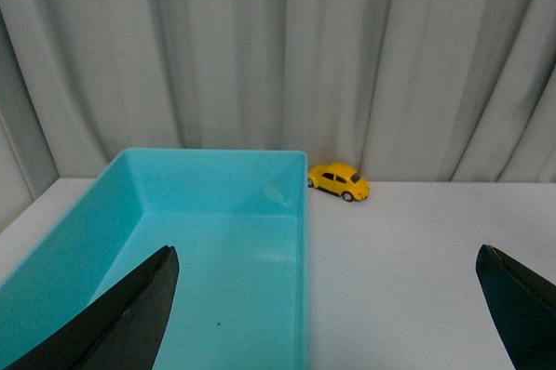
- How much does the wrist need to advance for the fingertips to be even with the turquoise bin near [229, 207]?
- around 35.0 centimetres
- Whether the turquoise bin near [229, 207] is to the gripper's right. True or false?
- false
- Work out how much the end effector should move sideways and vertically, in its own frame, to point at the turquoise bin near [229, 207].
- left 9.1 centimetres; down 23.8 centimetres
